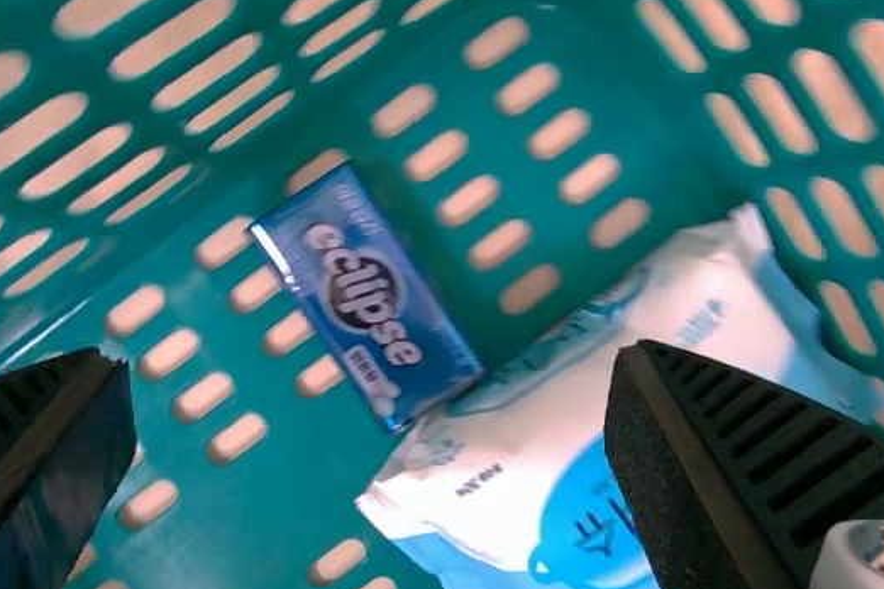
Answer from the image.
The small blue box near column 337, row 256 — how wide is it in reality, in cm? 3.5
